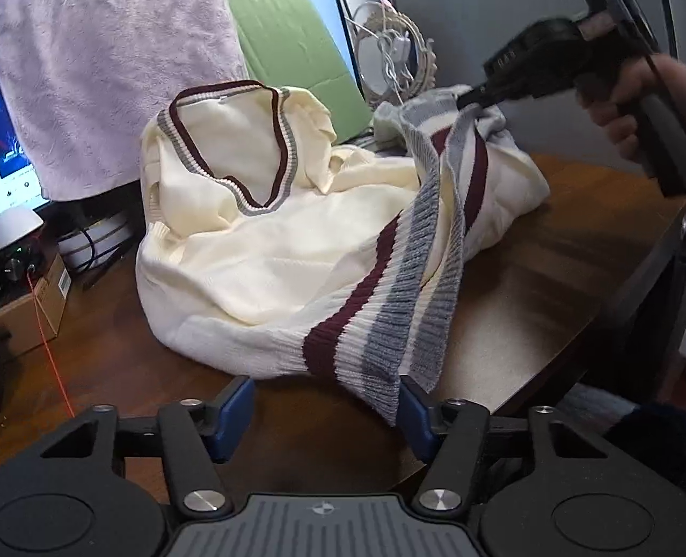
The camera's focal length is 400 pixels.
camera distance difference the point at column 63, row 158 vs the point at column 109, row 337: 90 mm
line length the point at column 109, row 337 to the point at column 208, row 59: 354 mm
the point at column 63, row 158–the point at column 518, row 80 distance: 477 mm
